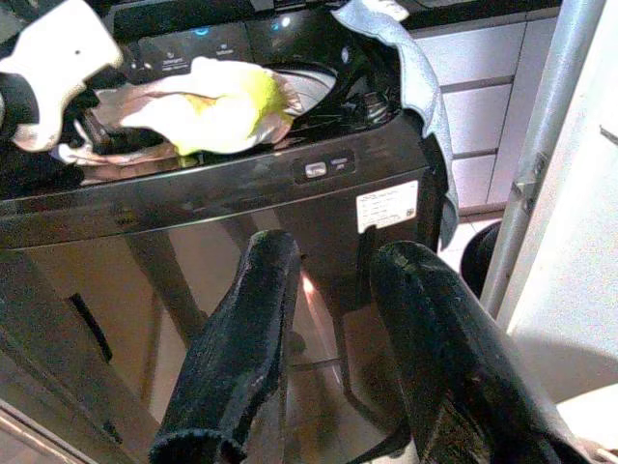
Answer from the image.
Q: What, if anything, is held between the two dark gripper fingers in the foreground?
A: The gripper fingers are not holding anything.
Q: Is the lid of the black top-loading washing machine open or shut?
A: Open
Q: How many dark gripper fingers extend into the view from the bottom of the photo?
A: Two dark gripper fingers extend into the view.
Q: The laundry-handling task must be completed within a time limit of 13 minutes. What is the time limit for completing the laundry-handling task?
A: 13 minutes
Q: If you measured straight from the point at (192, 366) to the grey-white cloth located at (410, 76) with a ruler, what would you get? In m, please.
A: 0.327 metres.
